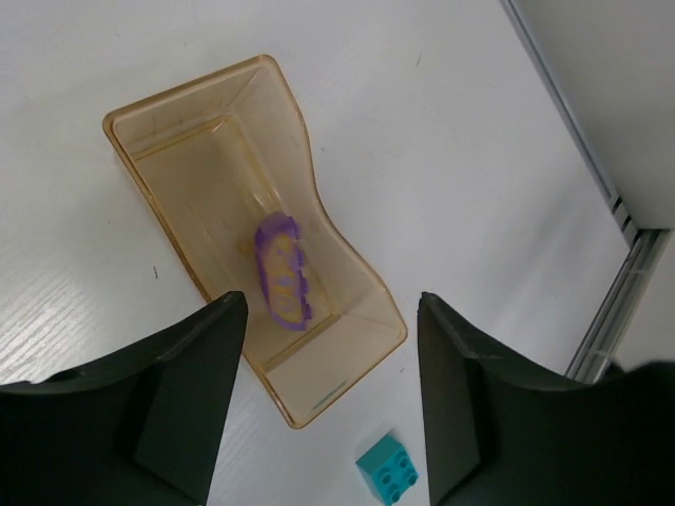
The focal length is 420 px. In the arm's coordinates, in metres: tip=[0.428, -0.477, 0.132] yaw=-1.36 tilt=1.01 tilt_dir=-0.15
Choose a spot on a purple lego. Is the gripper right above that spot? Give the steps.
Purple lego: pixel (280, 260)
Spot straight below the gripper: (237, 290)
Gap right in the picture ~ 0.021 m
Gap up in the picture ~ 0.017 m
Picture right, in the arm's axes = (cos(yaw), sin(yaw)) = (cos(-1.36), sin(-1.36)) = (0.209, -0.978)
Picture up, in the arm's axes = (-sin(yaw), cos(yaw)) = (0.978, 0.209)
Move = gap right * picture right + gap up * picture up = 0.021 * (0.209, -0.978) + 0.017 * (0.978, 0.209) = (0.021, -0.017) m
Goal = tip + move = (0.428, -0.477) + (0.021, -0.017) = (0.449, -0.494) m
Length of the move = sqrt(0.021**2 + (-0.017)**2) = 0.027 m
Lined up (within 0.02 m)? 0.027 >= 0.02, so no
